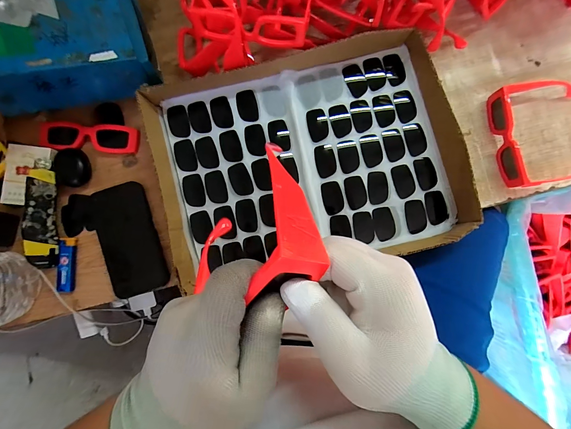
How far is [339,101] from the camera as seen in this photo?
0.429 m

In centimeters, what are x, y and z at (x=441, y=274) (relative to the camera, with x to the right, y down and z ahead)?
(20.6, 7.9, 36.6)

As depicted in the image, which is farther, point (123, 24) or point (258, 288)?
point (123, 24)

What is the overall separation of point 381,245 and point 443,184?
13.1 centimetres

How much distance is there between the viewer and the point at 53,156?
42.5 centimetres

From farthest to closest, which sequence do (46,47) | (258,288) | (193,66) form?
(193,66) → (46,47) → (258,288)

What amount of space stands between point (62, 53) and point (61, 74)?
0.026 metres

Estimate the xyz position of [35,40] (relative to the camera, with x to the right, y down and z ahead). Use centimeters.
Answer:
(-29.7, -20.6, 33.3)

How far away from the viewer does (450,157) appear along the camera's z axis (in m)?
0.401

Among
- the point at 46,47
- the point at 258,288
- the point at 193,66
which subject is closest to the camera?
the point at 258,288

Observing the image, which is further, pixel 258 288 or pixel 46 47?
pixel 46 47

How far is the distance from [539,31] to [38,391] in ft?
3.545

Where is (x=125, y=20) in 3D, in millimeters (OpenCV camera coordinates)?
(-206, -250, 360)

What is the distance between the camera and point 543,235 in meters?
0.637

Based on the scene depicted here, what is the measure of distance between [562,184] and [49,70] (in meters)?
0.739

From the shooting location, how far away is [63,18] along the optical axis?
34.3 centimetres

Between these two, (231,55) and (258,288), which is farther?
(231,55)

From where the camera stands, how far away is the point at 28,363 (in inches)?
20.50

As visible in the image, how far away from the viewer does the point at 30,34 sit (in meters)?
0.332

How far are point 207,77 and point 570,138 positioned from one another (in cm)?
57.4

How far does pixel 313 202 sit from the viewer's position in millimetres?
412

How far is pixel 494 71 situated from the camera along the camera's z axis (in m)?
0.451

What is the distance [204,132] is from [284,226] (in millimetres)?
325
